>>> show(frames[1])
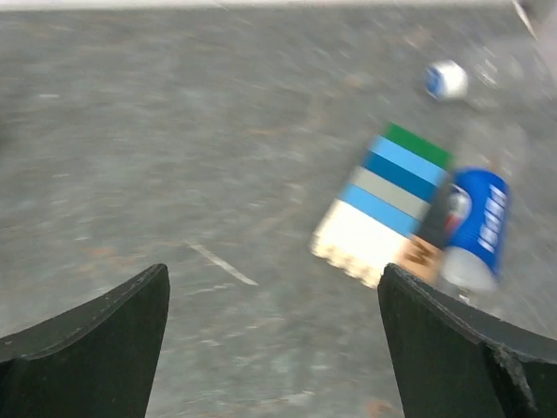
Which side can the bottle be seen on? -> right
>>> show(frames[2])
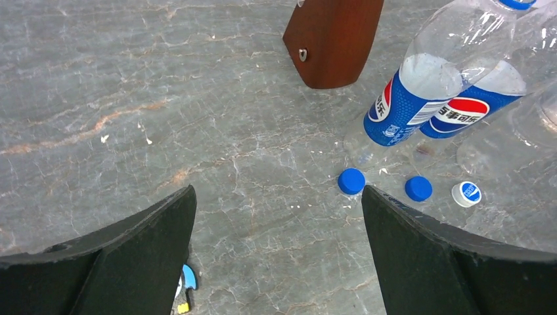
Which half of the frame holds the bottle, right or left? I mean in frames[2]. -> right
